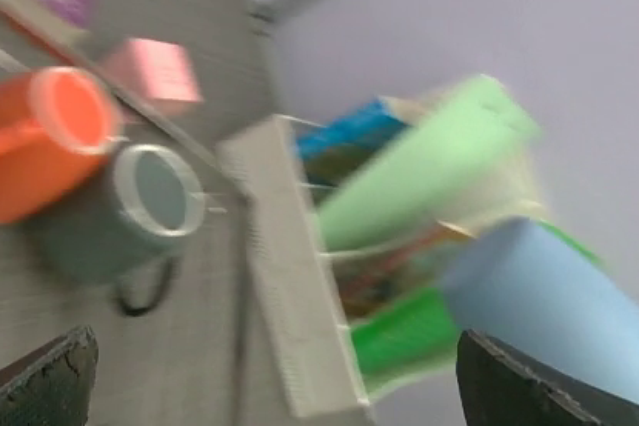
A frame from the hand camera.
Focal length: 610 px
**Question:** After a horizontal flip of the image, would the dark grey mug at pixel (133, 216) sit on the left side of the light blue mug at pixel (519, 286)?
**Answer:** no

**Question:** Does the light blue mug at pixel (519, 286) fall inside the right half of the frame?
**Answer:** yes

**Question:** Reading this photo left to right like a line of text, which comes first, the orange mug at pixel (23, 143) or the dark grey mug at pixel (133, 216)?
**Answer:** the orange mug

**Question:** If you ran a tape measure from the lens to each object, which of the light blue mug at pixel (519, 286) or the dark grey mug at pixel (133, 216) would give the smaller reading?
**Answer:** the light blue mug

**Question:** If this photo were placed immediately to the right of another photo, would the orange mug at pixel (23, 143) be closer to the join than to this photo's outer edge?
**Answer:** yes

